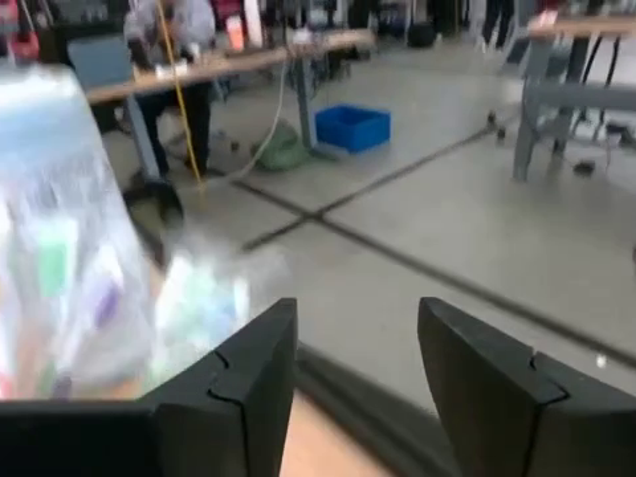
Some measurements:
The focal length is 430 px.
depth check: the station at column 24, row 266 beyond the spot at column 355, row 308?
No
Between the spot at column 122, row 261 and the spot at column 309, row 70, which is nearer the lens? Answer in a sentence.
The spot at column 122, row 261 is closest.
Depth to the spot at column 513, row 69, please. Use m. Answer in a sentence.
I'd say 2.88 m.
The spot at column 97, row 211 and the spot at column 496, row 137: how much farther off is the second one? Use m. Answer in a sentence.
The spot at column 496, row 137 is 2.83 m farther back.
Depth reading at the spot at column 375, row 297? Use m. Tell me briefly.
Estimated at 1.70 m.
Straight-line distance, the station at column 24, row 266 to the spot at column 355, row 308? Use m. Tell me briefly.
Roughly 1.53 m in a straight line.
Report the point-to-point distance between the spot at column 375, row 297 and the spot at column 97, row 211. Use m. Tell me briefly.
1.49 m or so.
